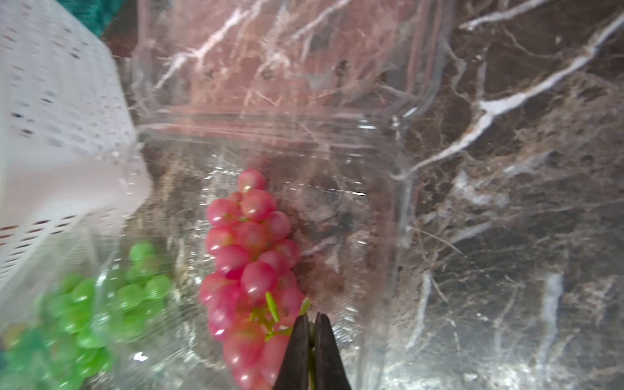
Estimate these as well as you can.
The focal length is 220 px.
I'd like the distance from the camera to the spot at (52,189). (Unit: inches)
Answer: 5.4 in
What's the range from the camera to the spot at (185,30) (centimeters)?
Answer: 21.3 cm
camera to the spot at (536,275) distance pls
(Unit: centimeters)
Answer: 10.4 cm
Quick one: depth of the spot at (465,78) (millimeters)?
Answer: 120 mm
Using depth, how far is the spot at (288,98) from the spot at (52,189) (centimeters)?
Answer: 16.3 cm
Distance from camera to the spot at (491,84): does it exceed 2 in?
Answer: Yes
